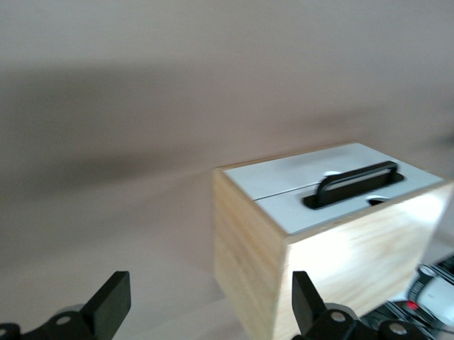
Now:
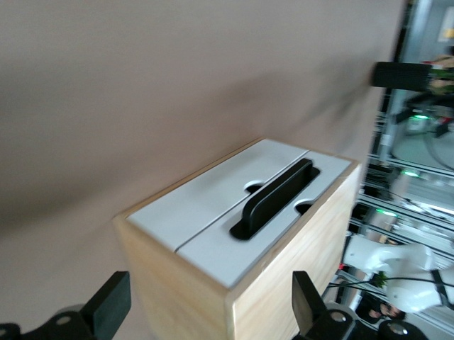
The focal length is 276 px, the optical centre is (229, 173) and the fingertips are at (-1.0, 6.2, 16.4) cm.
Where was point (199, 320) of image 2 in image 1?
[257, 261]
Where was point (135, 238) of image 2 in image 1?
[226, 185]
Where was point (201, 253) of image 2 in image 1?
[274, 207]
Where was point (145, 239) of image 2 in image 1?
[234, 187]
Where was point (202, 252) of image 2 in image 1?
[275, 207]
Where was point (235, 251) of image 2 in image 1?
[302, 213]
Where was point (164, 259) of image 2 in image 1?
[244, 204]
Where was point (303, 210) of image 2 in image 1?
[375, 203]
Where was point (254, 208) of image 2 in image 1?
[326, 186]
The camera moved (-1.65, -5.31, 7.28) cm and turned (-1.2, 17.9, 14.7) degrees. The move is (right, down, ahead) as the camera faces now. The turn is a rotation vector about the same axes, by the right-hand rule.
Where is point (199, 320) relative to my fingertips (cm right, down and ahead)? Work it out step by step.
Match in image 1: (257, 261)
Lens distortion: small
With the camera's turn undone = (257, 261) rotated by (1.2, -17.9, -14.7) degrees = (192, 256)
Parallax in y = 256 - 320 = -64 px
Pixels from centre = 256 - 173 = 83 px
Depth = (focal length * move down - pixels from centre * move ahead) / parallax = (276 * (-5.31) - 83 * 7.28) / (-64) = (-1465.56 - 604.24) / (-64) = -2069.8 / (-64) = 32.3 cm
Right of the camera ~ -3.5 cm
Down from the camera ~ 17.4 cm
From the fingertips = (right, down, depth) - fingertips = (-3.5, 17.4, 32.3) - (-1.0, 6.2, 16.4) = (-2.5, 11.2, 15.9) cm
Between the fingers? no
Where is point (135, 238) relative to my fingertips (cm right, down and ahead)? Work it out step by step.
Match in image 1: (226, 185)
Lens distortion: small
With the camera's turn undone = (226, 185) rotated by (1.2, -17.9, -14.7) degrees = (140, 192)
Parallax in y = 192 - 238 = -46 px
Pixels from centre = 192 - 173 = 19 px
Depth = (focal length * move down - pixels from centre * move ahead) / parallax = (276 * (-5.31) - 19 * 7.28) / (-46) = (-1465.56 - 138.32) / (-46) = -1603.88 / (-46) = 34.9 cm
Right of the camera = (x - centre x) * depth / focal length = (135 - 229) * 34.9 / 276 = -11.9 cm
Down from the camera = (y - centre y) * depth / focal length = (238 - 173) * 34.9 / 276 = 8.2 cm
From the fingertips = (right, down, depth) - fingertips = (-11.9, 8.2, 34.9) - (-1.0, 6.2, 16.4) = (-10.9, 2.0, 18.5) cm
Between the fingers? no
